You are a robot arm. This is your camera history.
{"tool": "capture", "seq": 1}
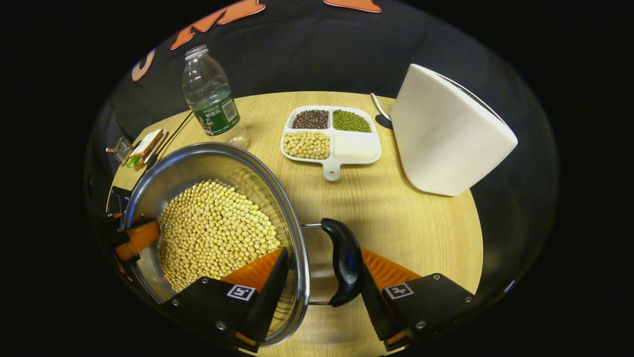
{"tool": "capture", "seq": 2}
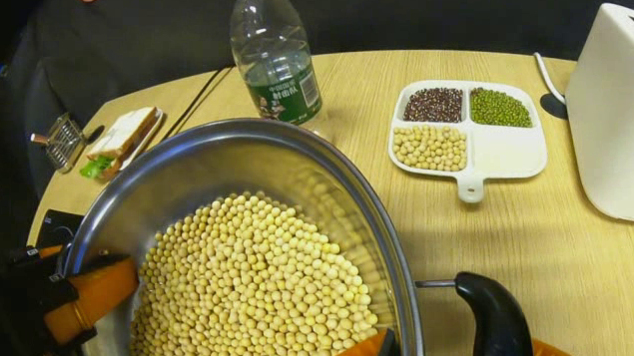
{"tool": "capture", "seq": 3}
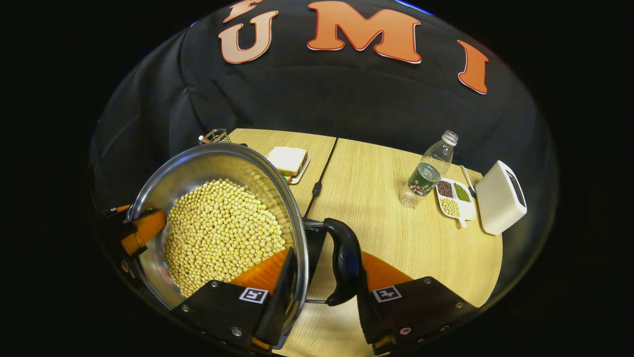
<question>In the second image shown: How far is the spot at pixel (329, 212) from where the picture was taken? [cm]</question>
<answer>roughly 19.8 centimeters</answer>
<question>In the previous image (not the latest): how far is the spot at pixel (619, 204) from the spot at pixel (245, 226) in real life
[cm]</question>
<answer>roughly 32.3 centimeters</answer>
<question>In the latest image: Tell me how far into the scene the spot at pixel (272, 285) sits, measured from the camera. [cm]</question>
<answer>roughly 7.7 centimeters</answer>
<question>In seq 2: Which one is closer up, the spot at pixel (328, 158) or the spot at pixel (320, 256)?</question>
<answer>the spot at pixel (328, 158)</answer>
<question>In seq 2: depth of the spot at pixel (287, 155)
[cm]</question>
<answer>roughly 19.9 centimeters</answer>
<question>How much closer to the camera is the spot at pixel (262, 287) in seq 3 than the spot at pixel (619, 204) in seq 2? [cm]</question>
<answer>8.5 centimeters</answer>
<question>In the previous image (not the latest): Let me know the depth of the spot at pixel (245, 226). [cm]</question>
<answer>roughly 24.1 centimeters</answer>
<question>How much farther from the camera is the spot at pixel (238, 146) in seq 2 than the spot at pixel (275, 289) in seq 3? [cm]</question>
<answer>14.6 centimeters</answer>
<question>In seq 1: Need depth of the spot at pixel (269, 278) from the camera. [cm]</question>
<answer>roughly 8.0 centimeters</answer>
